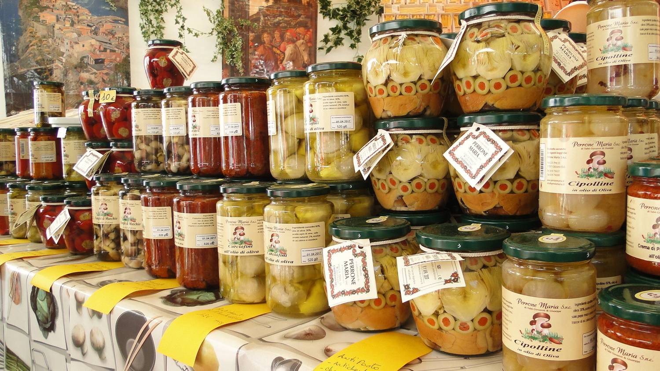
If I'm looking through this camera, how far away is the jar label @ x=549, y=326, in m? approx. 0.609 meters
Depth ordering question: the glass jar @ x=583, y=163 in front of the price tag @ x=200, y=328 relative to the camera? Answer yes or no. yes
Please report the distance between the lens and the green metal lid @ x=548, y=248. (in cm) approx. 61.4 centimeters
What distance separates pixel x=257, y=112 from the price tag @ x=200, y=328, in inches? approx. 13.3 inches
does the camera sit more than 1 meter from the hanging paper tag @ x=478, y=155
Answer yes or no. no
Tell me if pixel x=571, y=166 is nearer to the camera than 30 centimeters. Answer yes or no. no
